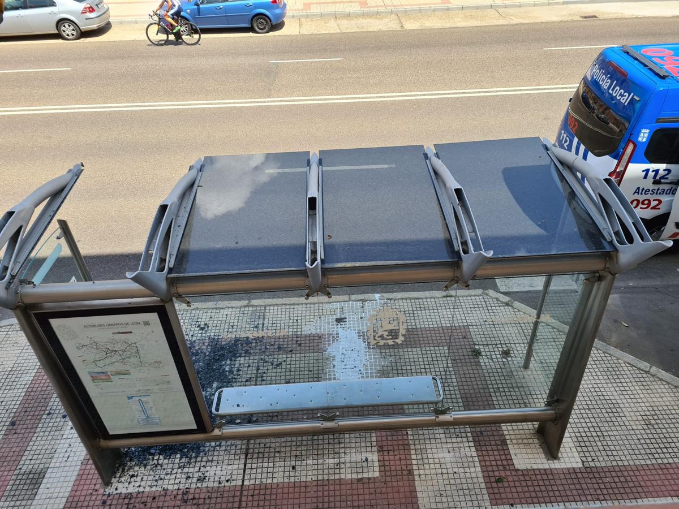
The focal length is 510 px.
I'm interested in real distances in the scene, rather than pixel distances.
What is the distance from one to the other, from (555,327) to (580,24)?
13.2m

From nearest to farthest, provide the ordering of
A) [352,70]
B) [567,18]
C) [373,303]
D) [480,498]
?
[480,498]
[373,303]
[352,70]
[567,18]

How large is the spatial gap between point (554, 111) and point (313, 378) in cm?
784

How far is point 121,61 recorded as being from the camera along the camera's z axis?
13.1 m

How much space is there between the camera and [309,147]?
8992mm

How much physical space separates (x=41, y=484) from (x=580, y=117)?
6.96 metres

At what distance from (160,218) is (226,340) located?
2367 mm

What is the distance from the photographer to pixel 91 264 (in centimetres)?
649

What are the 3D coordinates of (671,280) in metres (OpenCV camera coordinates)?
(4.00, 0.31, 6.16)

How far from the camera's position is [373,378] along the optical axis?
4504 mm

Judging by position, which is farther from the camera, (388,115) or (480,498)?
(388,115)

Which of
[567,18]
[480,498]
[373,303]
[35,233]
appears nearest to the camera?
[35,233]

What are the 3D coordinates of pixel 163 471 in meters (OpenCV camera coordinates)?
(-1.45, 1.79, 4.21)

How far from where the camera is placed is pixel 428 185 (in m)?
3.69

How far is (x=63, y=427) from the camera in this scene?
4566 millimetres

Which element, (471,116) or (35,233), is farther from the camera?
(471,116)

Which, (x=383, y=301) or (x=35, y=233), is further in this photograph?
(x=383, y=301)

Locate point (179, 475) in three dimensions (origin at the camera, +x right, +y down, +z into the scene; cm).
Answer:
(-131, 181, 417)

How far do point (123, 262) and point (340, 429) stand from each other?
3.95 meters

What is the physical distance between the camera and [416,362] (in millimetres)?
4812

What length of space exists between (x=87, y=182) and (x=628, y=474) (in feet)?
26.8

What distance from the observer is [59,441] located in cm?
445

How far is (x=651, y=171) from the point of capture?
19.2 ft
